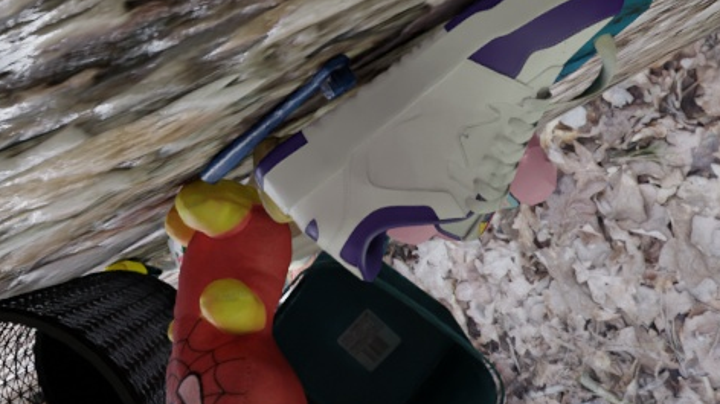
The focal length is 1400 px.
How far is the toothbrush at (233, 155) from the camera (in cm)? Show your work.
Opposite edges: (197, 178), (352, 68)
Actual size across the view: about 11.1 cm
Apparent size = sqrt((352 - 197)^2 + (178 - 68)^2) = 190 px
Distance from the camera = focal length * actual size / apparent size = 1400 * 11.1 / 190 = 81.8 cm
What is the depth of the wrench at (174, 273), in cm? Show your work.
Opposite edges: (158, 277), (296, 272)
Actual size across the view: about 12.9 cm
Apparent size = sqrt((296 - 158)^2 + (277 - 272)^2) = 138 px
Distance from the camera = focal length * actual size / apparent size = 1400 * 12.9 / 138 = 130.9 cm
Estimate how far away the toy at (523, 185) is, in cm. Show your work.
Opposite edges: (399, 243), (545, 149)
Actual size across the view: about 12.9 cm
Apparent size = sqrt((545 - 399)^2 + (243 - 149)^2) = 174 px
Distance from the camera = focal length * actual size / apparent size = 1400 * 12.9 / 174 = 103.8 cm
